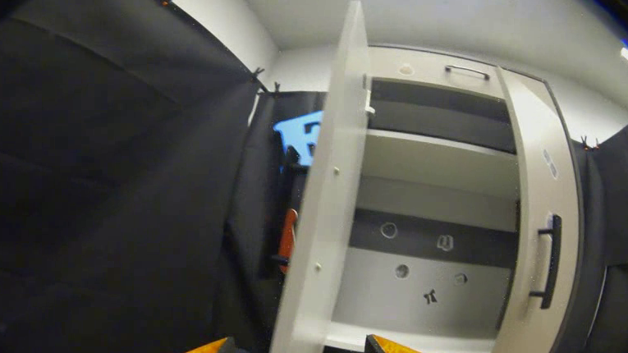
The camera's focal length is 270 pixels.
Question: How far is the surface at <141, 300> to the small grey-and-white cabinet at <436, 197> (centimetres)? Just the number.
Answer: 92.7

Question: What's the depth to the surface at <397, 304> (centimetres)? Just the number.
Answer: 56.8

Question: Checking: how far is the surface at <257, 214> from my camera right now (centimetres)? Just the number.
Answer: 99.6

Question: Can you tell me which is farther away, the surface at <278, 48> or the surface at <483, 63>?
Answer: surface at <278, 48>

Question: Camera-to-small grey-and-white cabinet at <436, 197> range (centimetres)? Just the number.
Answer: 63.9

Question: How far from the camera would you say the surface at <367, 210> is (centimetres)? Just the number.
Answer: 66.2

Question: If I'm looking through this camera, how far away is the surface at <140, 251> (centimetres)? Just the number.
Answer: 63.0

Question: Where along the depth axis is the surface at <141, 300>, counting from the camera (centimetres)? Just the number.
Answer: 59.1

